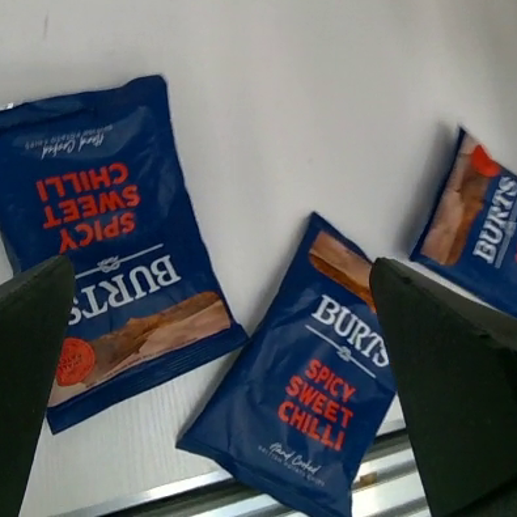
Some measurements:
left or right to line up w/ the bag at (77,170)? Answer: Left.
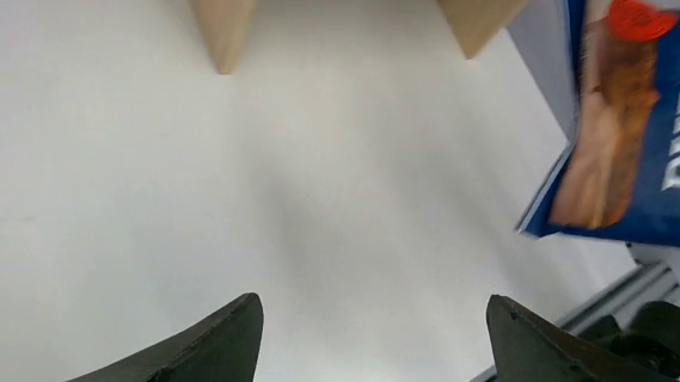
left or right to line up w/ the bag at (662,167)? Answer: Right.
